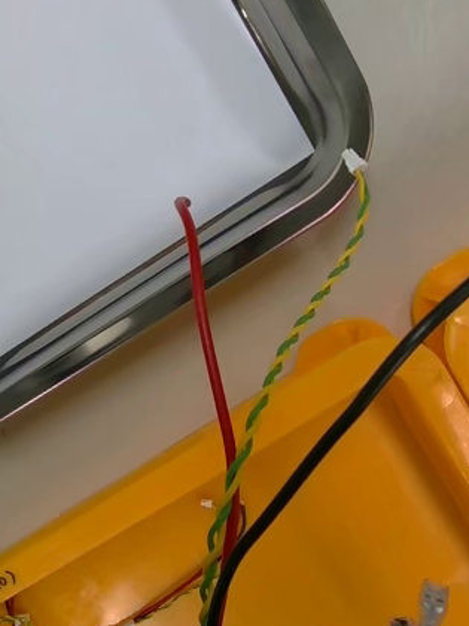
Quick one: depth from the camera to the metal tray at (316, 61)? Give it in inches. That's 9.2 inches.
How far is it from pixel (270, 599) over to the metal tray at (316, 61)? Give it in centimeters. Close to 26.7 centimeters.
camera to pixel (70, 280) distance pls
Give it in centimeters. That's 27.5 centimeters.
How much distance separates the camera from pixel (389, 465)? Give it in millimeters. 297 millimeters from the camera.
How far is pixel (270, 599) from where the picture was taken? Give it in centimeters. Roughly 31.4 centimeters.
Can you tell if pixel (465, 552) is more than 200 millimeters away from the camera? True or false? true
